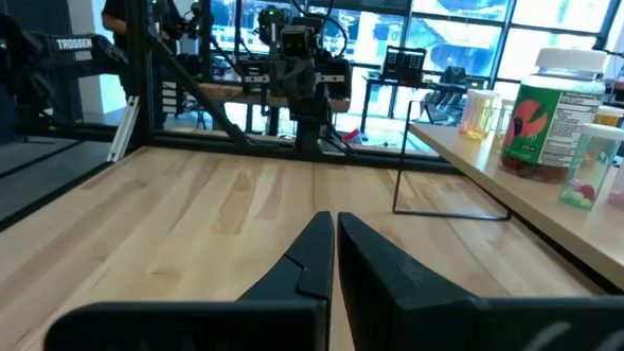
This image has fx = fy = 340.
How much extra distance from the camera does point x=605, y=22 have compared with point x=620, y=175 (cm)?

Approx. 409.4 cm.

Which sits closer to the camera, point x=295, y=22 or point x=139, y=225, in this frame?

Point x=139, y=225.

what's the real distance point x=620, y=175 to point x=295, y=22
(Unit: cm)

Approx. 51.3 cm.

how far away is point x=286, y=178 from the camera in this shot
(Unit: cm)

Approx. 65.5 cm.

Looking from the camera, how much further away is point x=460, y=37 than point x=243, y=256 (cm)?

Approx. 408.9 cm.

